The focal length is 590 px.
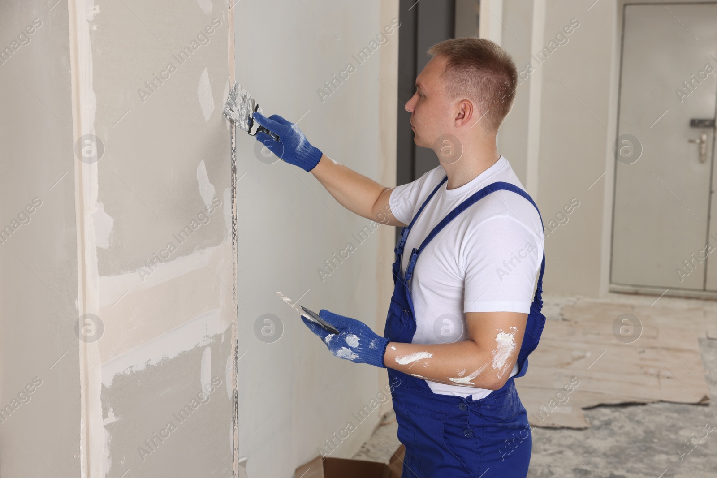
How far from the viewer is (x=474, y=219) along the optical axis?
1308 millimetres

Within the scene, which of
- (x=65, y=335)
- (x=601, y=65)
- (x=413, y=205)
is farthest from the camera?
(x=601, y=65)

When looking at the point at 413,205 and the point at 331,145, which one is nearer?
the point at 413,205

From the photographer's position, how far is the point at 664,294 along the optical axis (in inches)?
212

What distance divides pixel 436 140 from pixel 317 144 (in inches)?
26.6

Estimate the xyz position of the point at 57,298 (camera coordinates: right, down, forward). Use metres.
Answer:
(-0.52, 0.10, 1.02)

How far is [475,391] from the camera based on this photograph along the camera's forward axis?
1.40m

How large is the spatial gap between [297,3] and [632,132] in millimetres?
4321

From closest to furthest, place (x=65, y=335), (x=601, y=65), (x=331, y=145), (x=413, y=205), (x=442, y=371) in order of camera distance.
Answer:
(x=65, y=335) → (x=442, y=371) → (x=413, y=205) → (x=331, y=145) → (x=601, y=65)

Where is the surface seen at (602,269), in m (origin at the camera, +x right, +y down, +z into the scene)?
(2.15, 0.26, 5.21)

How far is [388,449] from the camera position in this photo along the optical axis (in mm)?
2682

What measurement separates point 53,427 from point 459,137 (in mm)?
1045

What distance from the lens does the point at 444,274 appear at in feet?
4.45

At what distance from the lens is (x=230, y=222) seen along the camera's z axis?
4.53ft

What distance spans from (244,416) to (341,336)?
53cm

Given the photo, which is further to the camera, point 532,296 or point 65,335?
point 532,296

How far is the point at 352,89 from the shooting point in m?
2.32

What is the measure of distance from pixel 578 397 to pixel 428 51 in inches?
95.7

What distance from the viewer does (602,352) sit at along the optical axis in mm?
3902

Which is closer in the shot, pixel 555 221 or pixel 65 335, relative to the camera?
pixel 65 335

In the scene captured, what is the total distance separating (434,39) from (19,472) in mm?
2760

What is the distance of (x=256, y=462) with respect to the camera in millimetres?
1757

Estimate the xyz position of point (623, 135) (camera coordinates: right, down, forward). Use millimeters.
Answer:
(2361, -927, 5285)
